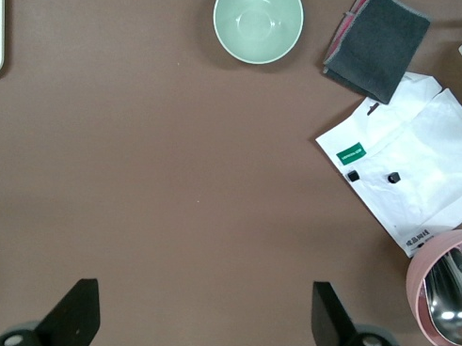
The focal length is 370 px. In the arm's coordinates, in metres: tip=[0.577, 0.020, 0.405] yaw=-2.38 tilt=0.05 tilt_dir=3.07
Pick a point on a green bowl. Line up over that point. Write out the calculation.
Green bowl: pixel (258, 16)
Where the gripper would land: (214, 157)
Offset right in the image ≈ 0.067 m
Offset up in the image ≈ 0.207 m
Image right, in the arm's axes = (cos(yaw), sin(yaw)) = (cos(-2.38), sin(-2.38)) = (-0.724, -0.690)
Image up, in the arm's axes = (-sin(yaw), cos(yaw)) = (0.690, -0.724)
Move = offset right × image right + offset up × image up = 0.067 × (-0.724, -0.690) + 0.207 × (0.690, -0.724) = (0.094, -0.196) m
Target = tip + move = (0.577, 0.020) + (0.094, -0.196) = (0.671, -0.176) m
Length of the move = √(0.094² + (-0.196)²) = 0.217 m
Lined up to begin with (within 0.02 m)? 0.217 ≥ 0.02, so no
